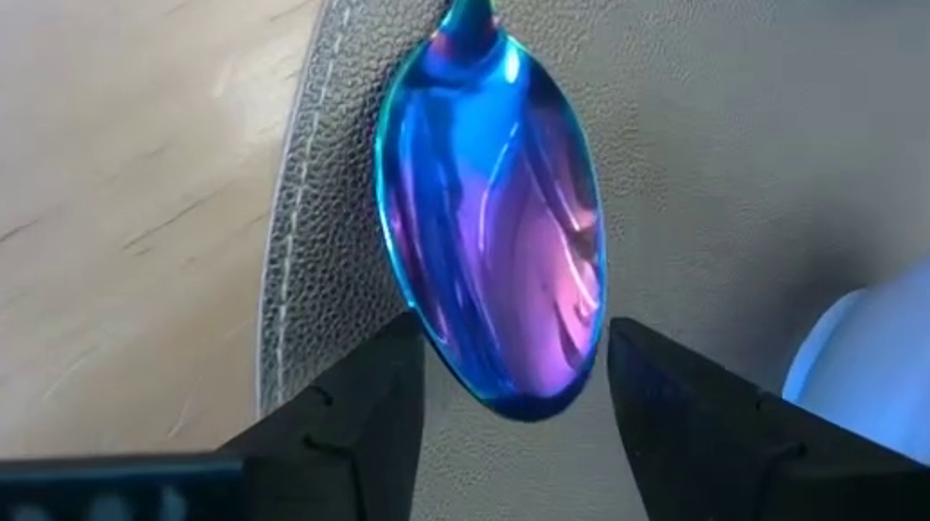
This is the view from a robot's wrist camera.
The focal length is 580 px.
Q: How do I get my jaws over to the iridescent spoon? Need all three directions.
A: Left by 0.8 centimetres, up by 3.5 centimetres, back by 1.0 centimetres
